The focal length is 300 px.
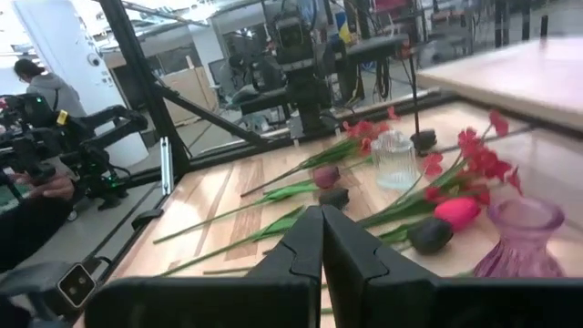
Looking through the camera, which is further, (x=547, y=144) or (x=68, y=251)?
(x=68, y=251)

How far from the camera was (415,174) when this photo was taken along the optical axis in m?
0.441

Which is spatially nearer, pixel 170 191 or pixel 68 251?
pixel 170 191

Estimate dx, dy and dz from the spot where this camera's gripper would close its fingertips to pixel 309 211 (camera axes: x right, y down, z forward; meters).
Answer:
(-0.005, -0.003, -0.010)

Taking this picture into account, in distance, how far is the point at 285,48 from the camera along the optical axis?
0.563 metres

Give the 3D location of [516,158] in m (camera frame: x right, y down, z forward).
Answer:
(0.333, -0.011, 0.437)

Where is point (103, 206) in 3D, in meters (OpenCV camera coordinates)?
(-2.060, 0.449, 3.205)

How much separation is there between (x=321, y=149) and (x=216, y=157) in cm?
28.9

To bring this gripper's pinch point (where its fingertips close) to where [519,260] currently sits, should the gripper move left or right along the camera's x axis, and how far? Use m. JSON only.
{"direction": "right", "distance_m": 0.135}

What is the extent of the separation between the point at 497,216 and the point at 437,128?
1.539 ft

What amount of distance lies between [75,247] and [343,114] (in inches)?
108.11

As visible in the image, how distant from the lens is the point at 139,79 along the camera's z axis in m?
0.685

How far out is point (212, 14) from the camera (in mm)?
4328

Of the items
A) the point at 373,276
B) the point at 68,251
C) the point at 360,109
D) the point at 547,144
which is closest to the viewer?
the point at 373,276

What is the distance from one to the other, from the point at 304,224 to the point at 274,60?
1.622ft

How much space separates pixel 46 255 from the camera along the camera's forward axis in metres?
2.500

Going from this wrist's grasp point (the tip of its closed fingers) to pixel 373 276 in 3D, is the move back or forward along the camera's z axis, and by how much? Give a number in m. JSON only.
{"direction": "back", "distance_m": 0.050}

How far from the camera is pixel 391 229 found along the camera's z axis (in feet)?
1.207

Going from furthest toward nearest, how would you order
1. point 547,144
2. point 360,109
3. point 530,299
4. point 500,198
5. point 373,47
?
point 373,47 > point 360,109 > point 547,144 > point 500,198 > point 530,299

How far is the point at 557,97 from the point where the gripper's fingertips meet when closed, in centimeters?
24.6

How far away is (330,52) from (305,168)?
22.2cm

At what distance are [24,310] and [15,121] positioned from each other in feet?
1.605

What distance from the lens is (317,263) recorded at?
0.212ft

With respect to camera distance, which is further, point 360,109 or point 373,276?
point 360,109

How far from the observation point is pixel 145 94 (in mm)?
699

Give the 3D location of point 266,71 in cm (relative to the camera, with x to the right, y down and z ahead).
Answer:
(-4.8, -17.4, 54.9)

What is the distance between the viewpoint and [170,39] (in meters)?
4.460
